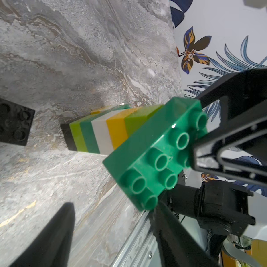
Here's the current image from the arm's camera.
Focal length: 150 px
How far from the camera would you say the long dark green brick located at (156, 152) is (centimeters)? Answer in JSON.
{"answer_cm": 7.9}
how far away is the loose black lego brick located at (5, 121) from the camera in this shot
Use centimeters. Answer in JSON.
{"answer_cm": 11.9}
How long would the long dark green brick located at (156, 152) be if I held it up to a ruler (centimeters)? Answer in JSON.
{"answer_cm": 6.3}
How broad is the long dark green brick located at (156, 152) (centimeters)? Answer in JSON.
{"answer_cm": 3.6}
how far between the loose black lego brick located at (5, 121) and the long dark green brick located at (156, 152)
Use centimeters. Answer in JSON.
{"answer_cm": 11.7}
